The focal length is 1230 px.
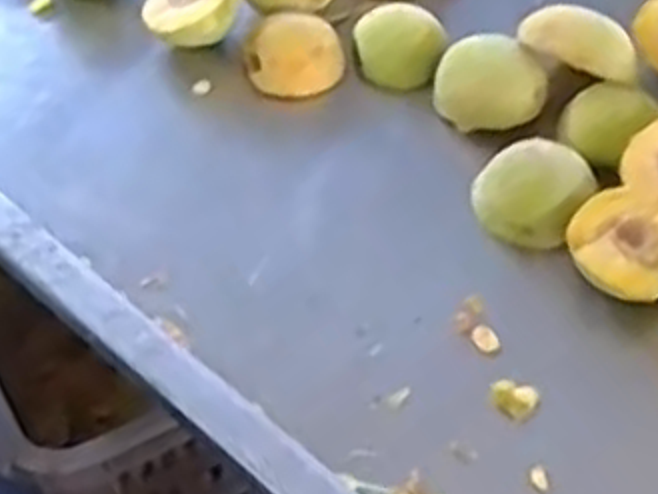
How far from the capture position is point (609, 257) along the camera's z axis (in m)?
0.573

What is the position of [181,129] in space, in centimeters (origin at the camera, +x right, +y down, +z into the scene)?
(-8.1, -6.4, 66.4)

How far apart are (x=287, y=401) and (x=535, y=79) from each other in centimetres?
22.3

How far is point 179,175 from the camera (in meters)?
0.639

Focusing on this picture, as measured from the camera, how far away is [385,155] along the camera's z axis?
64.6 cm

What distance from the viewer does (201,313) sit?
0.579m

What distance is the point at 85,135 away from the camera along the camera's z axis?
0.657 metres

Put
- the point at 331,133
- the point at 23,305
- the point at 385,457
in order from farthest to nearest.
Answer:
the point at 23,305 > the point at 331,133 > the point at 385,457

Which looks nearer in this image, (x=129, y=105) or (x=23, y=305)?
(x=129, y=105)

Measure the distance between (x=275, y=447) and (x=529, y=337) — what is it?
0.496ft

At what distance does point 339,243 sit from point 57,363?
10.01 inches

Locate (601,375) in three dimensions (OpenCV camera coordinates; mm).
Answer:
(122, 57, 557)

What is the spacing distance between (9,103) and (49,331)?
0.562ft

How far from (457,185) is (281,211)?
9.2cm

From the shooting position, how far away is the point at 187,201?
627 mm

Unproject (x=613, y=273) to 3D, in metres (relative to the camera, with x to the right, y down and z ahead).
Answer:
(0.132, 0.012, 0.572)

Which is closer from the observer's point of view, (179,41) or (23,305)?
(179,41)

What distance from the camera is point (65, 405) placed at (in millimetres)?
765

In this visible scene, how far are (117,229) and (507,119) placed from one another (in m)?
0.213

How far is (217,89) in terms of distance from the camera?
0.684m

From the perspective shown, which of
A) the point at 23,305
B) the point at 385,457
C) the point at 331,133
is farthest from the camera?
the point at 23,305

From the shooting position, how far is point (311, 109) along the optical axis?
26.57 inches
